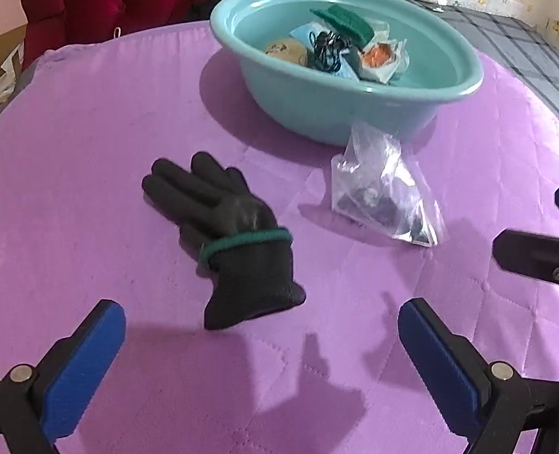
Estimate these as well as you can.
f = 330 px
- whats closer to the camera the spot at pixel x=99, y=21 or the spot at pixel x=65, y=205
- That would be the spot at pixel x=65, y=205.
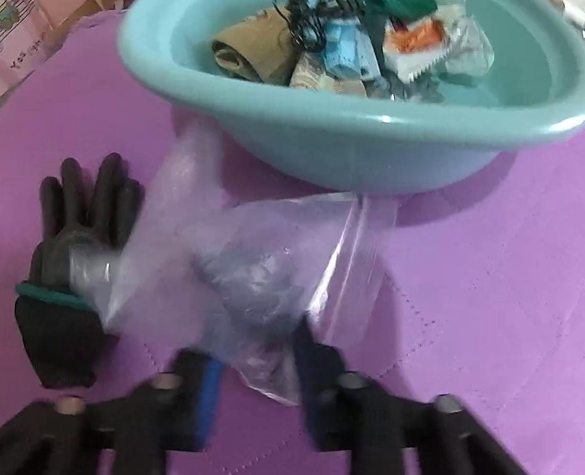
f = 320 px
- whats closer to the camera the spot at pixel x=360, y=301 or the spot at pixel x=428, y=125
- That would be the spot at pixel x=428, y=125.
